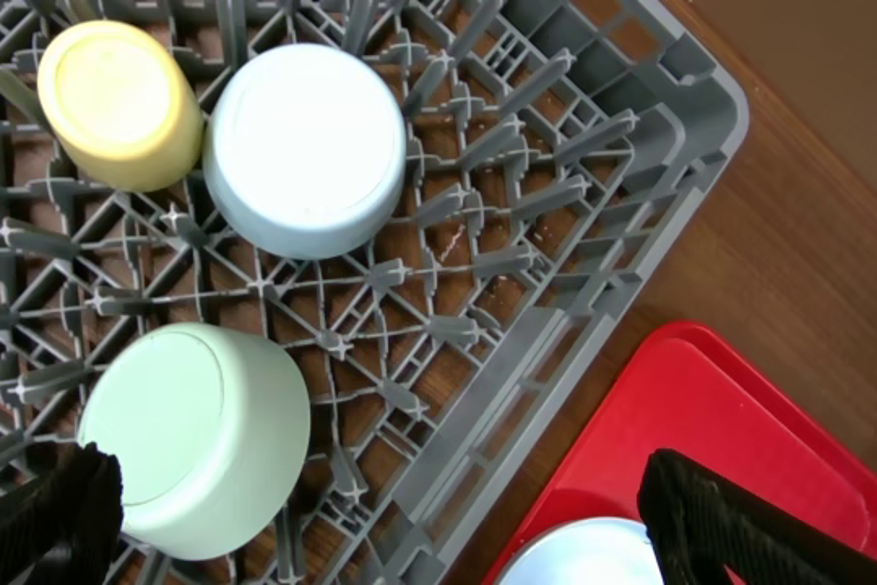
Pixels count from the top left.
Give the along-axis distance from the fingertip plane to the grey rack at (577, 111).
Answer: The grey rack is 33.8 cm ahead.
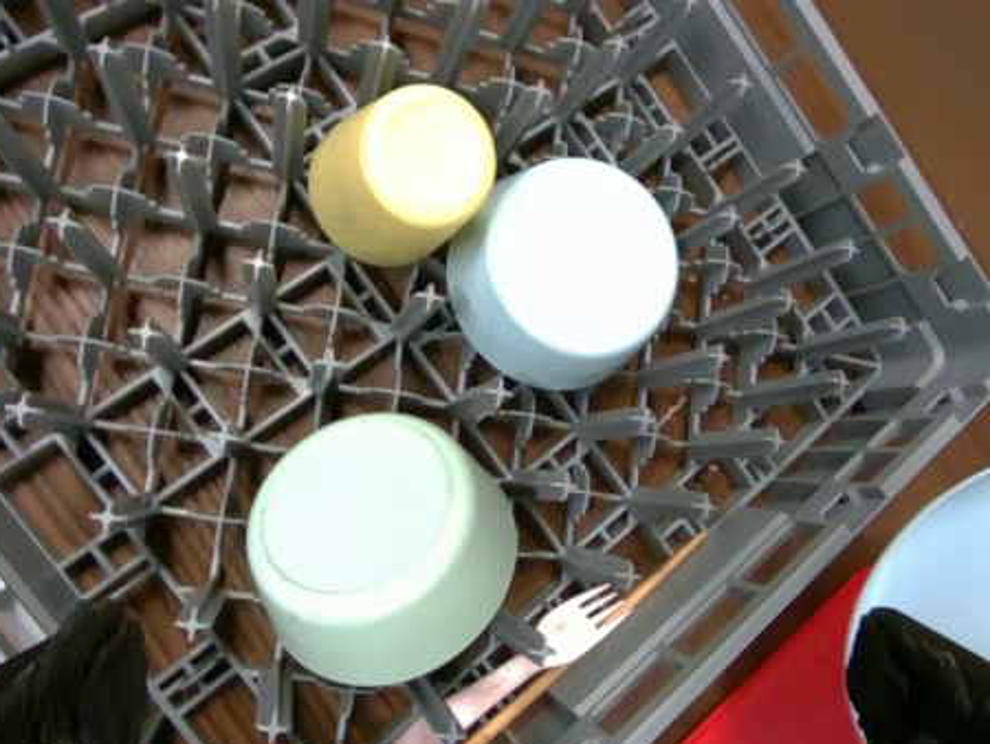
Give the along-axis distance from the fingertip plane to the grey rack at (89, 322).
Answer: The grey rack is 26.1 cm ahead.
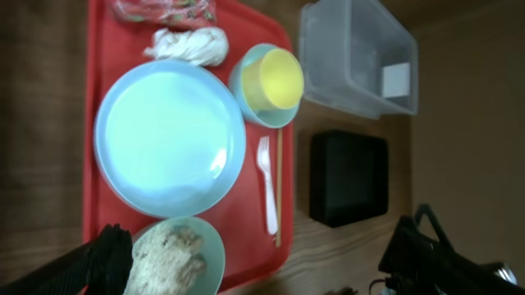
Give the along-axis distance from the fingertip plane to the pale-blue plate at (170, 134).
Answer: The pale-blue plate at (170, 134) is 22.5 cm ahead.
